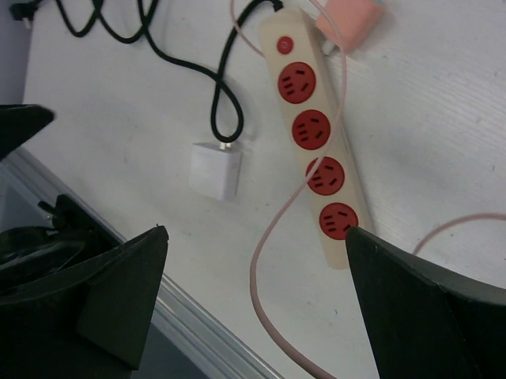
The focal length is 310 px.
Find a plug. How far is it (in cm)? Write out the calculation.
Pixel: (215, 166)
Edge pixels: (212, 197), (217, 146)
Apparent size = sqrt((217 - 212)^2 + (197 - 146)^2) = 51 px
Actual size ≈ 5.7 cm
Distance from the camera = focal length * actual size / apparent size = 310 * 5.7 / 51 = 34.6 cm
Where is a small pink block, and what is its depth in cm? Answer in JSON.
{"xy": [356, 17], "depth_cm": 25.3}
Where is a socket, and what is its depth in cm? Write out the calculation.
Pixel: (297, 78)
Edge pixels: (296, 61), (296, 103)
Apparent size = 103 - 61 = 42 px
Actual size ≈ 3.7 cm
Distance from the camera = focal length * actual size / apparent size = 310 * 3.7 / 42 = 27.3 cm
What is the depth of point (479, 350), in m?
0.061
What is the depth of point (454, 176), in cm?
26.9
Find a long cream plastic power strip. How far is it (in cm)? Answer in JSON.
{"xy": [294, 57], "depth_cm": 27.9}
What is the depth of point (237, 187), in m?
0.372
